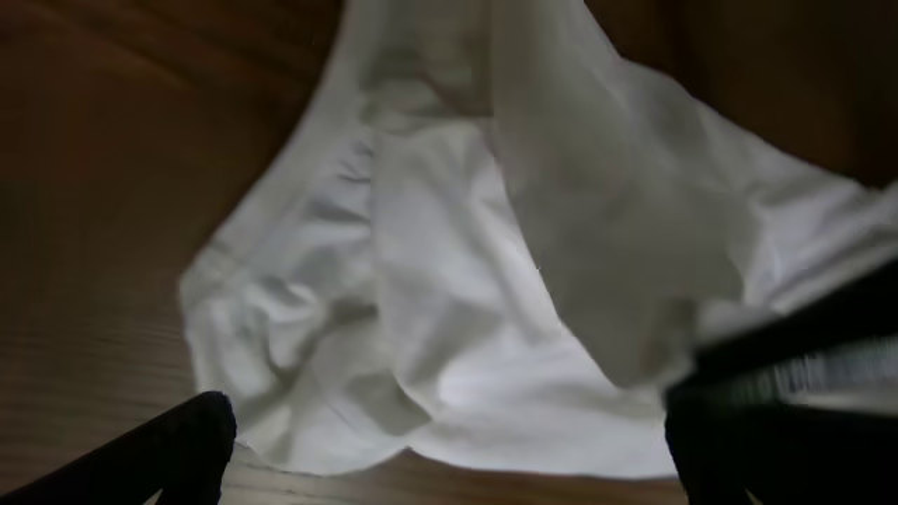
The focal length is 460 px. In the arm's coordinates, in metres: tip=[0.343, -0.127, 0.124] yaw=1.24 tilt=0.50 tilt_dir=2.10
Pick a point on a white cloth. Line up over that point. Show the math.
White cloth: at (382, 341)
Spot straight below the gripper: (360, 304)
Offset right in the picture ≈ 0.008 m
Offset up in the picture ≈ -0.015 m
Picture right, in the arm's axes = (cos(yaw), sin(yaw)) = (cos(1.24), sin(1.24)) = (0.325, 0.946)
Picture up, in the arm's axes = (-sin(yaw), cos(yaw)) = (-0.946, 0.325)
Move = offset right * picture right + offset up * picture up = 0.008 * (0.325, 0.946) + (-0.015) * (-0.946, 0.325) = (0.017, 0.003) m
New position = tip + move = (0.343, -0.127) + (0.017, 0.003) = (0.360, -0.124) m
Distance to move = sqrt(0.017^2 + 0.003^2) = 0.017 m
Lined up before the move (within 0.02 m)? 0.017 < 0.02, so yes
